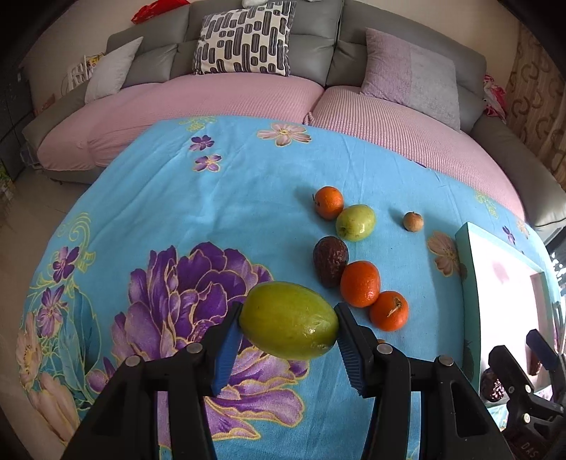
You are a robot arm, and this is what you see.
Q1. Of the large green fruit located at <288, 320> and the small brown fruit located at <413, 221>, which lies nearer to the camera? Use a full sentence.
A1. Between the large green fruit located at <288, 320> and the small brown fruit located at <413, 221>, the lens is nearest to the large green fruit.

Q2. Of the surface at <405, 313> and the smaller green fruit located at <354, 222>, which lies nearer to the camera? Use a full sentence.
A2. Between the surface at <405, 313> and the smaller green fruit located at <354, 222>, the lens is nearest to the surface at <405, 313>.

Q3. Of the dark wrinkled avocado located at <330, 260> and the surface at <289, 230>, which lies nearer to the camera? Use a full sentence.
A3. Between the dark wrinkled avocado located at <330, 260> and the surface at <289, 230>, the lens is nearest to the dark wrinkled avocado located at <330, 260>.

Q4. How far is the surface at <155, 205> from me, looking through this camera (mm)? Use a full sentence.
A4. The distance from the camera to the surface at <155, 205> is 217 millimeters.

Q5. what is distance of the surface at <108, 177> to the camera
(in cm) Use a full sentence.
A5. The surface at <108, 177> sits 23.6 centimeters from the camera.

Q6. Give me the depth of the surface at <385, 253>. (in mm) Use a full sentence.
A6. Seen from the camera, the surface at <385, 253> lies at a depth of 215 millimeters.

